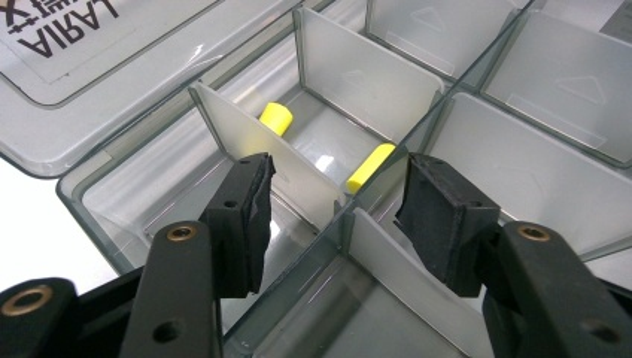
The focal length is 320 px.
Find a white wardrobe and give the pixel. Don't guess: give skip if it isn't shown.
skip

